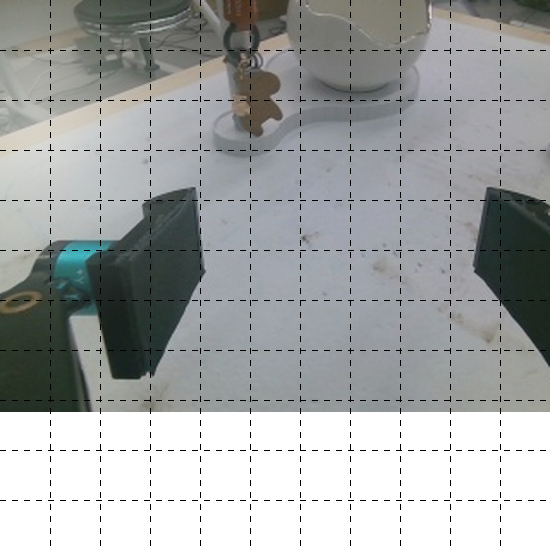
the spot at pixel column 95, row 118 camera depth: 37.0cm.
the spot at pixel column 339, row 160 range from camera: 30.8cm.
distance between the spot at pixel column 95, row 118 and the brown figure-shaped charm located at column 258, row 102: 17.6cm.
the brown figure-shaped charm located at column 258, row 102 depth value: 29.3cm.
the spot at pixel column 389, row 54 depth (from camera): 31.6cm.
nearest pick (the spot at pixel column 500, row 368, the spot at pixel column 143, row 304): The spot at pixel column 143, row 304.
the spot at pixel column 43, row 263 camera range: 8.3cm.
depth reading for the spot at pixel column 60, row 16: 155.1cm.
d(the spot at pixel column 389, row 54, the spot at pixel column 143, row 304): 31.0cm.
